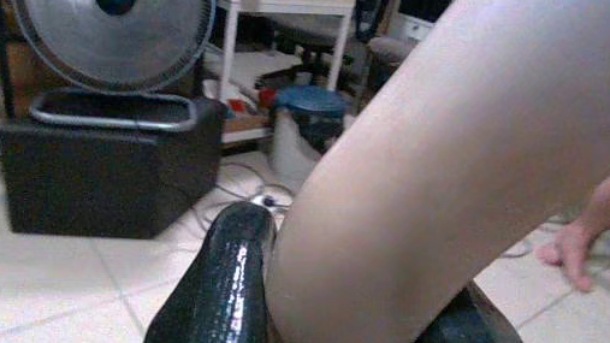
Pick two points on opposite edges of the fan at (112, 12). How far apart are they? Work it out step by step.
True size: about 40.1 cm
Opposite edges: (16, 12), (213, 12)
Size in pixels = 213 - 16 = 197 px
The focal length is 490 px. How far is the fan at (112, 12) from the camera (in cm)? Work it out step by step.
Depth = focal length * true size / size in pixels = 490 * 40.1 / 197 = 99.7 cm
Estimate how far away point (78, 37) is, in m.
1.012
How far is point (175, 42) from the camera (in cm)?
107.3
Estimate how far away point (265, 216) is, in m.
0.080
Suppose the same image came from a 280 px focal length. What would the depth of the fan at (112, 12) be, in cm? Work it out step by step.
Depth = focal length * true size / size in pixels = 280 * 40.1 / 197 = 57.0 cm
